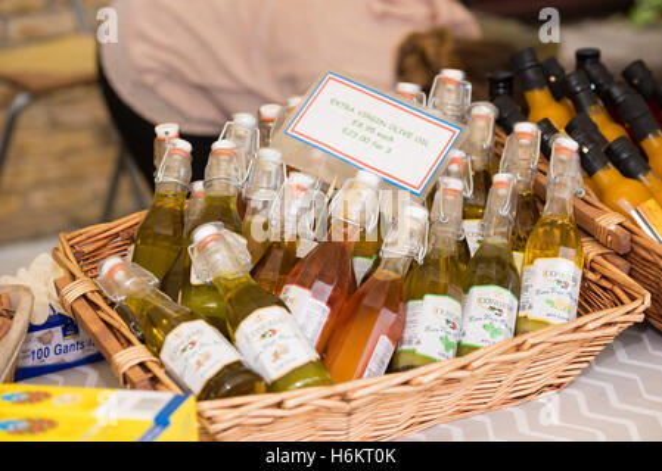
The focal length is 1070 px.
> Please check if the glass bottle at column 553, row 249's width goes beyond 0.052 metres. Return a boolean.
true
> what is distance of the bottle label at column 273, row 343 to the camera
(Unit: m) Roughly is fine.
Around 1.1 metres.
> how far away is the price sign card at column 375, row 131 from the camera in this shot
(Unit: m) Roughly is fine.
Looks like 1.3 metres.
> Is the bottle label at column 273, row 343 more than 0.08 metres wide, edge to edge? Return a boolean.
false
